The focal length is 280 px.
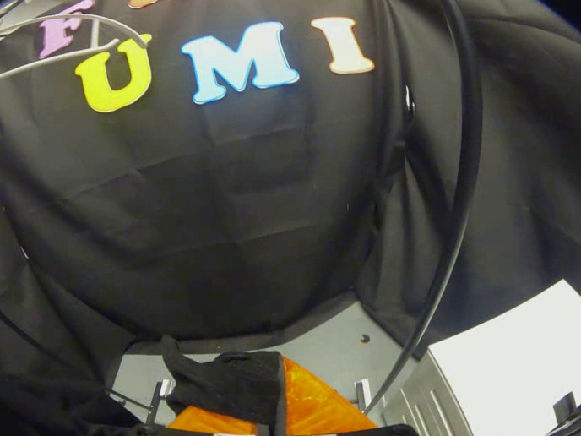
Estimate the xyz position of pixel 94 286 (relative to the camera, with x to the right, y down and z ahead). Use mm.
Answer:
(-850, 317, 911)

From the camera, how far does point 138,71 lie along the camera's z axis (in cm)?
68.5

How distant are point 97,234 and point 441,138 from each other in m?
1.285

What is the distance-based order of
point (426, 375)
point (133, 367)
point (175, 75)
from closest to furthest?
point (426, 375) < point (175, 75) < point (133, 367)

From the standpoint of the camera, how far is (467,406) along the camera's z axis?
0.263m

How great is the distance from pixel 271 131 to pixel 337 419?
0.875 meters

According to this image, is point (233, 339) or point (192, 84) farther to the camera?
point (233, 339)

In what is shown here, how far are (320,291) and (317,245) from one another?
28.8cm

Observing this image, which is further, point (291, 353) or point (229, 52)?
point (291, 353)

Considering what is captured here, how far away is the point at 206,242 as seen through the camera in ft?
3.080

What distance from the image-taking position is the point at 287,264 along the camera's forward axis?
1.045 m

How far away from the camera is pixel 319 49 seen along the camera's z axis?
74.4 cm

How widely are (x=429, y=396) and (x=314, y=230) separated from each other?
2.437 feet

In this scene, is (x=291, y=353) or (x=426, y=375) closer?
(x=426, y=375)

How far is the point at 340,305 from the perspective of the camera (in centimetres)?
121.7

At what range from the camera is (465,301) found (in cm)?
80.8

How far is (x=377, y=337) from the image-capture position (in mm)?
1033

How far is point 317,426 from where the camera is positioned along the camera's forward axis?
71mm

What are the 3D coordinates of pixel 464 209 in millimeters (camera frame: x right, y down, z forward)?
(166, -14, 220)

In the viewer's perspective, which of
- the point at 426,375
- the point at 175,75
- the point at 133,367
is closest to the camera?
the point at 426,375

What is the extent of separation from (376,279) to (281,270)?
43.7 cm

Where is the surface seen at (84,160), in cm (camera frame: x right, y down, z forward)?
(-72.8, -25.9, 74.5)

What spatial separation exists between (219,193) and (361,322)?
878 mm
